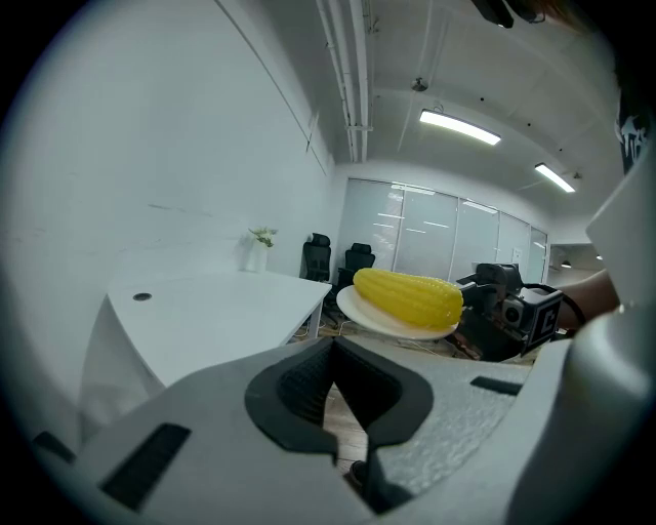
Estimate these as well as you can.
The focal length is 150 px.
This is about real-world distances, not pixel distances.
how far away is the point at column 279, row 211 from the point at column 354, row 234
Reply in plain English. The actual distance between the point at column 354, row 234 and the point at column 279, row 211 is close to 1.9 m.
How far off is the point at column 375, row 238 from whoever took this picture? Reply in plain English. Along the camera's viewing axis, the point at column 375, row 238 is 2.9 m out.
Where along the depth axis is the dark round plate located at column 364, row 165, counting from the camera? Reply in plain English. I can't answer that: there isn't a dark round plate in the photo.
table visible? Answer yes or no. Yes.
